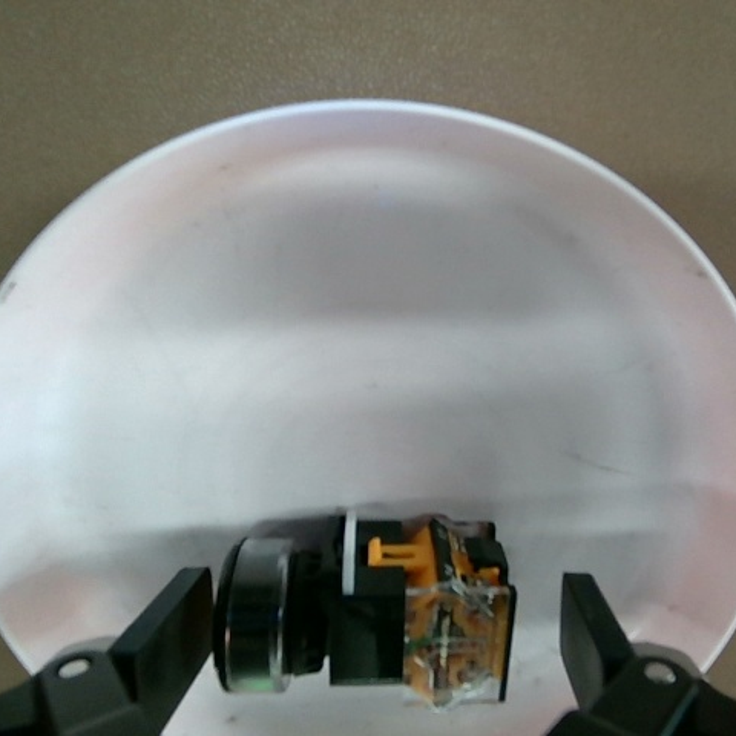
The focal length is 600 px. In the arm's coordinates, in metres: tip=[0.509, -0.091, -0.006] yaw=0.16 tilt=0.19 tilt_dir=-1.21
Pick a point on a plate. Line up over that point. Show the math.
Plate: at (371, 307)
Where the gripper would land: (392, 586)
Offset right in the image ~ -0.001 m
Offset up in the image ~ 0.079 m
Image right, in the arm's axes = (cos(yaw), sin(yaw)) = (cos(0.16), sin(0.16)) = (0.987, 0.159)
Image up, in the arm's axes = (-sin(yaw), cos(yaw)) = (-0.159, 0.987)
Move = offset right * image right + offset up * image up = -0.001 * (0.987, 0.159) + 0.079 * (-0.159, 0.987) = (-0.014, 0.078) m
Target = tip + move = (0.509, -0.091) + (-0.014, 0.078) = (0.495, -0.013) m
Length of the move = sqrt((-0.014)**2 + 0.078**2) = 0.079 m
Lined up before the move (within 0.02 m)? 0.079 >= 0.02, so no
